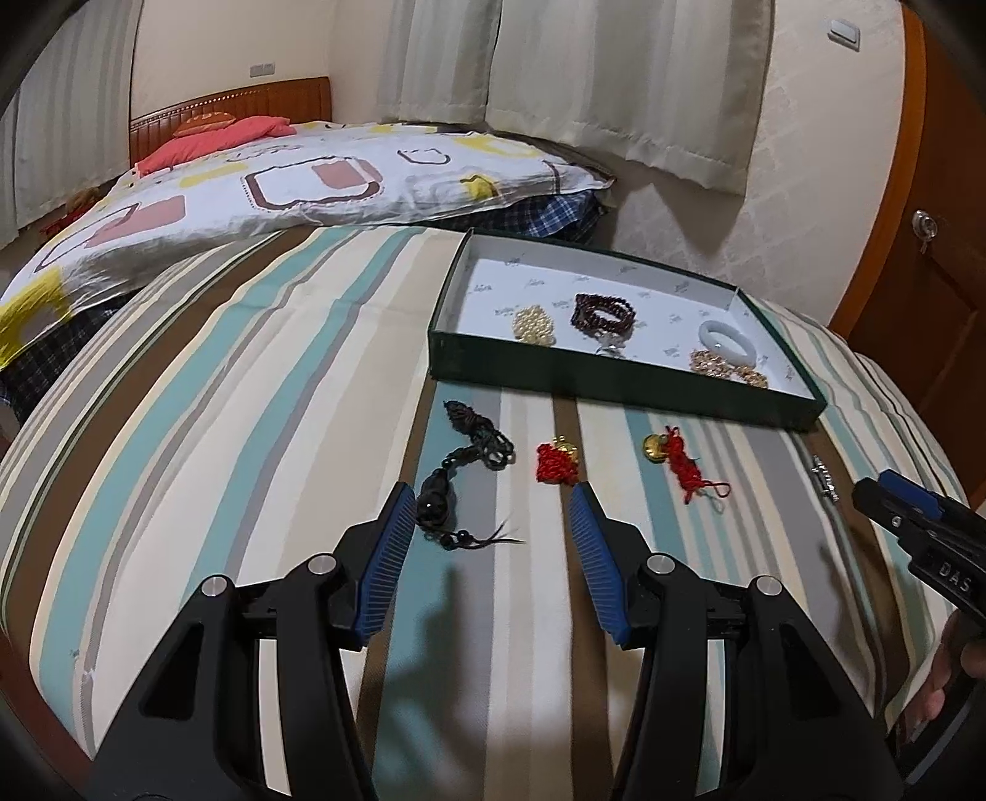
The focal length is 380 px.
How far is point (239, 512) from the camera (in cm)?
15.1
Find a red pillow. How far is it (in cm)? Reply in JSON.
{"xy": [241, 134], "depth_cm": 124.9}
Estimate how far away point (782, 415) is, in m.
0.240
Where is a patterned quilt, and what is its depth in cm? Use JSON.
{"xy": [248, 413], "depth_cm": 19.7}
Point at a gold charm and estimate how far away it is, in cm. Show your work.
Location: (532, 323)
Endpoints: (513, 325), (553, 325)
Apparent span = 553 - 513 = 40 px
Actual span: about 3.0 cm
Distance from the camera = focal length * actual span / apparent span = 380 * 3.0 / 40 = 28.5 cm
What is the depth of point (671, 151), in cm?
71.3
